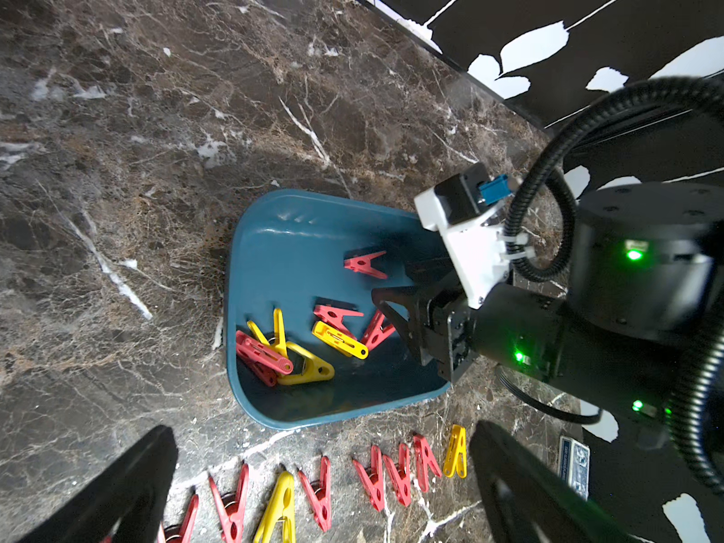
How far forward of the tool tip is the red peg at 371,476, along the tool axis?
The red peg at 371,476: 5.0 in.
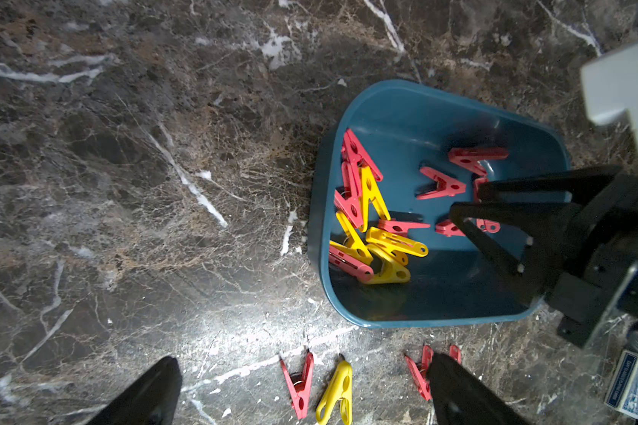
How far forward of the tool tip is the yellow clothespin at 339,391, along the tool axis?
The yellow clothespin at 339,391: 3.4 in.
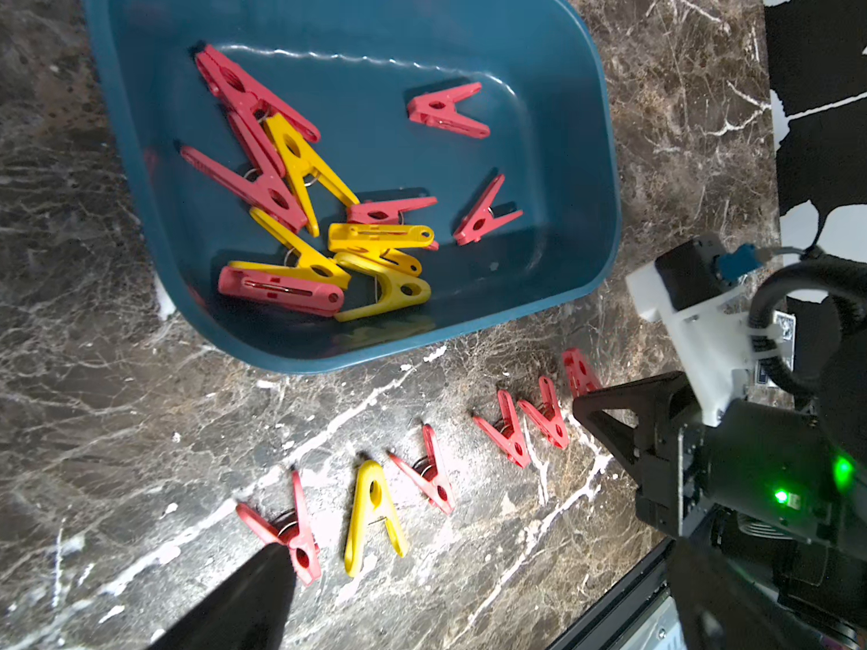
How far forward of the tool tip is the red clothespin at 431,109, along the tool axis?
The red clothespin at 431,109: 8.2 in.
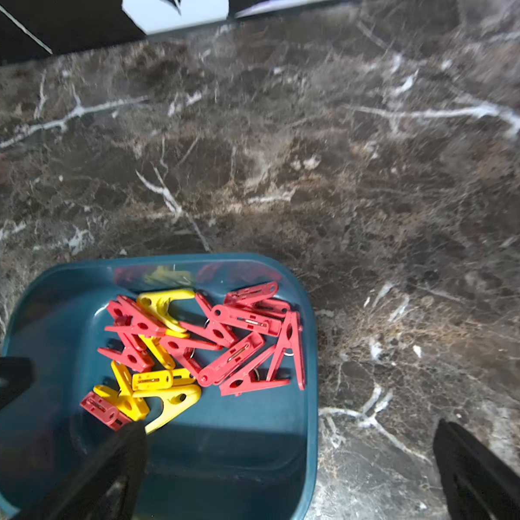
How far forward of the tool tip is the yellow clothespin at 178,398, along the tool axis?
The yellow clothespin at 178,398: 4.4 in.
